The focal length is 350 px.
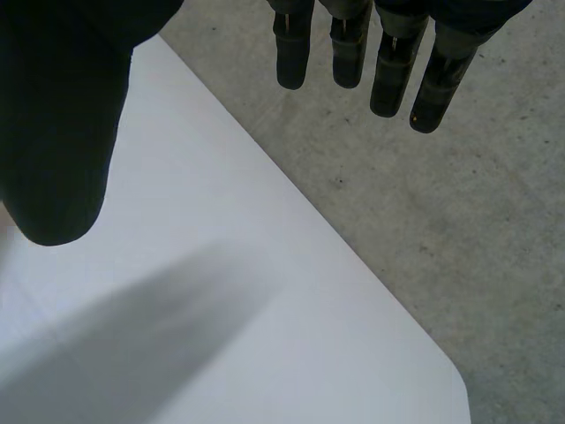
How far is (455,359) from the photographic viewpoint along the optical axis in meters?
0.669

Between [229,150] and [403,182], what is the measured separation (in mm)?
324

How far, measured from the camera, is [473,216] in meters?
0.608

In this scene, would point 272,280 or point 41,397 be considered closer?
point 41,397

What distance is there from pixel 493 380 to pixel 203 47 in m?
0.888

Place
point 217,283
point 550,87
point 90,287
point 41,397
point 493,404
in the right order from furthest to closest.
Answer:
1. point 493,404
2. point 550,87
3. point 217,283
4. point 90,287
5. point 41,397

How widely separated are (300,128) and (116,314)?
1.720ft

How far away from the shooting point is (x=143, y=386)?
248 millimetres

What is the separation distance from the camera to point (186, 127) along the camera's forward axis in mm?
568

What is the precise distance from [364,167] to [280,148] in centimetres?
17.8

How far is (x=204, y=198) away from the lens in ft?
1.513

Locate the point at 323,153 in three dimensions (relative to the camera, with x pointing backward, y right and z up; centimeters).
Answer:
(-69.4, 8.8, 11.1)

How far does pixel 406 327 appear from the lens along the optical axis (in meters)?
0.634

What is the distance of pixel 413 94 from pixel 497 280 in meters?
0.360

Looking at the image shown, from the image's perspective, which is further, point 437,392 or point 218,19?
point 218,19

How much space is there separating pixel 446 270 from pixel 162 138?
0.544 m

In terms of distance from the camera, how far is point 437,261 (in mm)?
647

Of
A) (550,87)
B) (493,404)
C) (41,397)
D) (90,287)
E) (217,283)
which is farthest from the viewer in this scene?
(493,404)

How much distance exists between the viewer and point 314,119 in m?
0.688

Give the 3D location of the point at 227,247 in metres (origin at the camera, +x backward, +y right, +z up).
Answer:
(-0.423, -0.063, -0.047)

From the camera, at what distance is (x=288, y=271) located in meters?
0.481

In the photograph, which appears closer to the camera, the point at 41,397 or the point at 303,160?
the point at 41,397

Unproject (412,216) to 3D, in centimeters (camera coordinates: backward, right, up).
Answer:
(-65.0, 24.9, -1.5)
